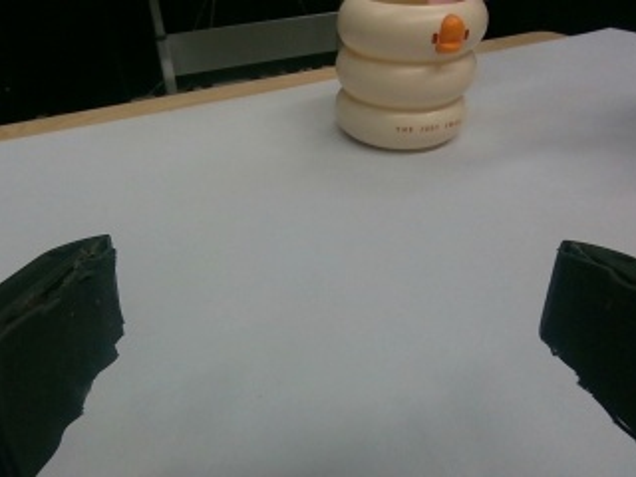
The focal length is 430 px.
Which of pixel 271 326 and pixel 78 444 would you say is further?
pixel 271 326

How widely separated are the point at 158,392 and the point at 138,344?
0.091ft

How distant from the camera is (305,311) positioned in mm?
205

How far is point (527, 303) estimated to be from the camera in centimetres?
21.1

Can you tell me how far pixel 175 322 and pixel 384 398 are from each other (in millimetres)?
99

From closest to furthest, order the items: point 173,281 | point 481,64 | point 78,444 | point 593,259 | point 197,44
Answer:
point 593,259 → point 78,444 → point 173,281 → point 481,64 → point 197,44

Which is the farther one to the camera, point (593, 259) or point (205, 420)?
point (205, 420)

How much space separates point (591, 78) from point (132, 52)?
5.036 feet

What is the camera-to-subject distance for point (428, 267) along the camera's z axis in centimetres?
23.1

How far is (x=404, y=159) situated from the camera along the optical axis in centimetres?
32.2

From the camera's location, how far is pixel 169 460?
15.0 cm

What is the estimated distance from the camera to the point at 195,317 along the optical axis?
20.1cm

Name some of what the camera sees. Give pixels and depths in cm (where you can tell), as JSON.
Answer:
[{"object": "bottom ring", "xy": [426, 130]}, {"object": "orange knob", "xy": [450, 34], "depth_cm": 27.4}]

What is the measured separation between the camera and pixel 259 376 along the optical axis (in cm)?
17.7

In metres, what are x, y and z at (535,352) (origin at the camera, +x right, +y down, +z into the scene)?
(0.092, 0.049, 0.189)

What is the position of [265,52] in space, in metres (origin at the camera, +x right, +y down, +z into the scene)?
(-0.221, -0.772, 1.779)

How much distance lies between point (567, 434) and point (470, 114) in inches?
11.46

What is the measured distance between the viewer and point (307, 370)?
0.180 m
